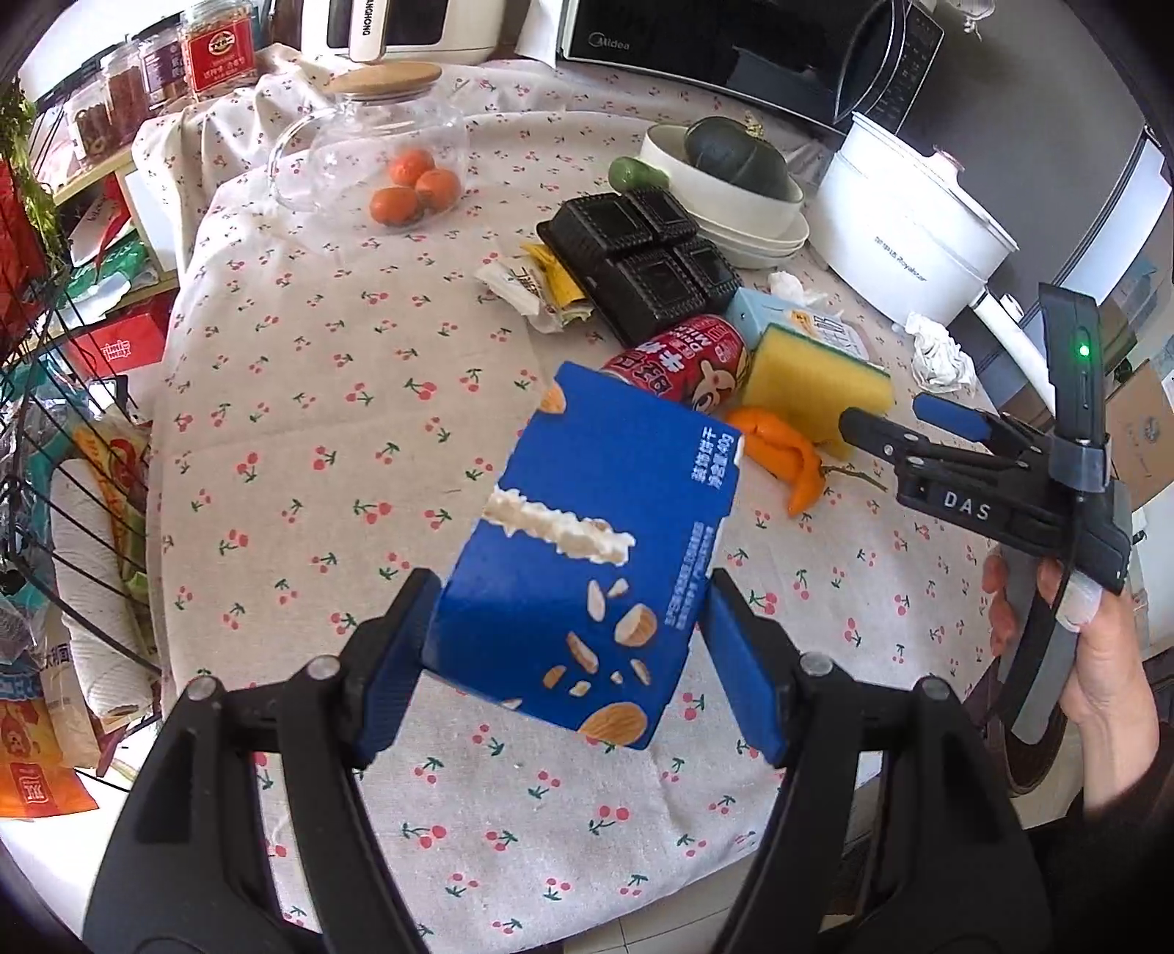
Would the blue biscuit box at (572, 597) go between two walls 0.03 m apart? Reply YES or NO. NO
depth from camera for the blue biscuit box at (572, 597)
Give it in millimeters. The blue biscuit box at (572, 597) sits about 100 mm away.
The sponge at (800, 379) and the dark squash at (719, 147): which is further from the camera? The dark squash sits farther back.
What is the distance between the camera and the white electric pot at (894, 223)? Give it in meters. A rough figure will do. Somewhere near 0.29 m.
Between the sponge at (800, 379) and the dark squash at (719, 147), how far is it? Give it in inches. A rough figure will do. Looks like 9 in.
